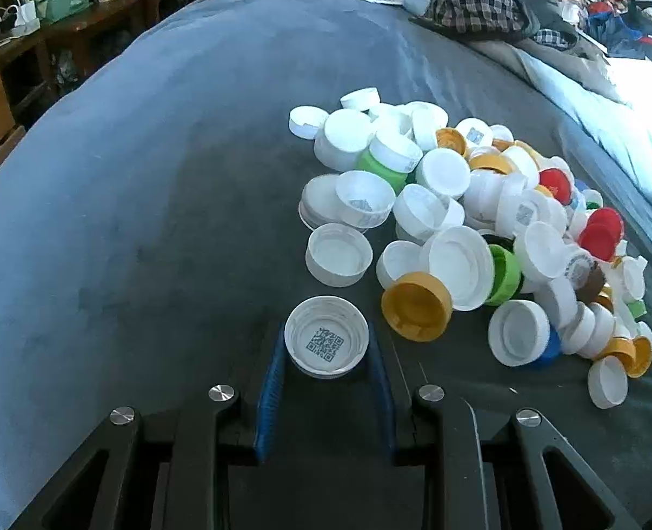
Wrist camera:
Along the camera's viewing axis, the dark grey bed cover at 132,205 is 15 centimeters out.
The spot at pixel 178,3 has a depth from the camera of 104 centimeters.
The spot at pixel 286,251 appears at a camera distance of 16 centimeters.
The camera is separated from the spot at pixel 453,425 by 7 centimeters.
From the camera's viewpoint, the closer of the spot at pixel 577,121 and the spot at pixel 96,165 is the spot at pixel 96,165.
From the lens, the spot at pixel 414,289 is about 13 centimeters away.
